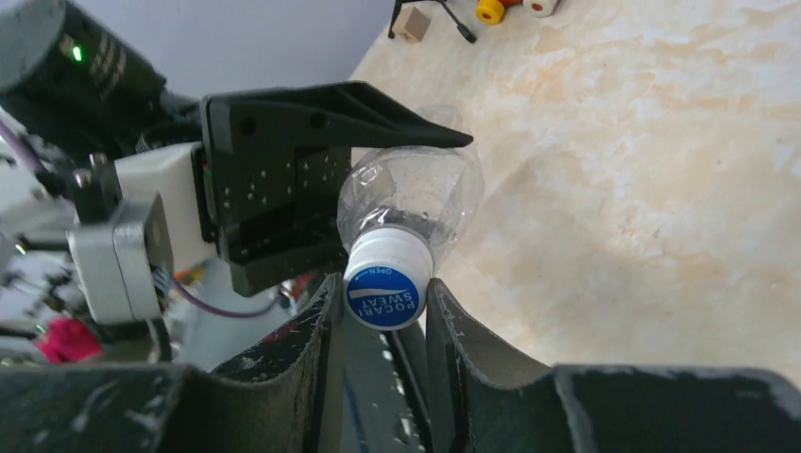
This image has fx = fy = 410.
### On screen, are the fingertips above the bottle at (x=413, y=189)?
no

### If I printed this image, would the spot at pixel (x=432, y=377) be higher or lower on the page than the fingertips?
lower

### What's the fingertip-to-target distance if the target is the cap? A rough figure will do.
0.02 m

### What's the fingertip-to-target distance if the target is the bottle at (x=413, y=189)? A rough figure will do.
0.05 m

